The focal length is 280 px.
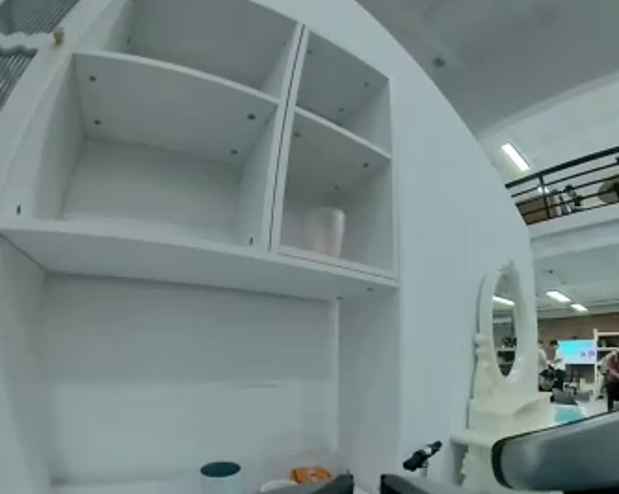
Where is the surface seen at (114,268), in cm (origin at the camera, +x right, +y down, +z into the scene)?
(-36.2, 2.0, 49.6)

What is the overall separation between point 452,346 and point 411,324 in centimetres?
27.5

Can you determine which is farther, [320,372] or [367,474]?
[320,372]

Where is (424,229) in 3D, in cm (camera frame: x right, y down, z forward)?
(44.3, -8.5, 106.5)

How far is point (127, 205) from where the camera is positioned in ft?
2.013

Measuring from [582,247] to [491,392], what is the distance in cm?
324.7

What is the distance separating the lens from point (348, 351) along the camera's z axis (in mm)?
683

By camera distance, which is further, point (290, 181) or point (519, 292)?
point (519, 292)

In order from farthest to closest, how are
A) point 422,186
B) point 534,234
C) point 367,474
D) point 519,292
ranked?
point 534,234 > point 519,292 > point 422,186 > point 367,474

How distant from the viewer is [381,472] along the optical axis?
47.0 cm

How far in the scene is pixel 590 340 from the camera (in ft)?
13.089

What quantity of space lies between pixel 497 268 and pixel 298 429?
1.300 metres

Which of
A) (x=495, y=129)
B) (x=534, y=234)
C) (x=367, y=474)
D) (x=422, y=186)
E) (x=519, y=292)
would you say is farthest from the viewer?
(x=495, y=129)

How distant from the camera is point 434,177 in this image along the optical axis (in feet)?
3.979

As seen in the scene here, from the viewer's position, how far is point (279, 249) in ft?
1.554

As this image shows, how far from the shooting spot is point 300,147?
2.224 feet

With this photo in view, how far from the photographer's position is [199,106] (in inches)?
22.51

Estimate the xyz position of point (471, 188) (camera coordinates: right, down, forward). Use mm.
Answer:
(851, -362, 1416)

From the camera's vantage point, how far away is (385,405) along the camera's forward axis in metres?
0.522

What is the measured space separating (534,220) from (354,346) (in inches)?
173.37

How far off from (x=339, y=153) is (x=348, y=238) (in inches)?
8.76

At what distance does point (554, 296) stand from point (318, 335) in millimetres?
5986

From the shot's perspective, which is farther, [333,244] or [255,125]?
[255,125]
